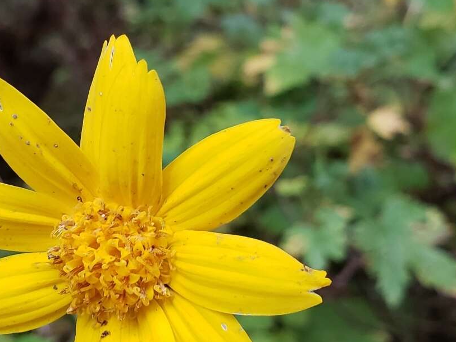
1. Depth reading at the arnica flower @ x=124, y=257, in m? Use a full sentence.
Along the camera's viewing axis, the arnica flower @ x=124, y=257 is 0.11 m out.
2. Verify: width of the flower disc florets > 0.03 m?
no
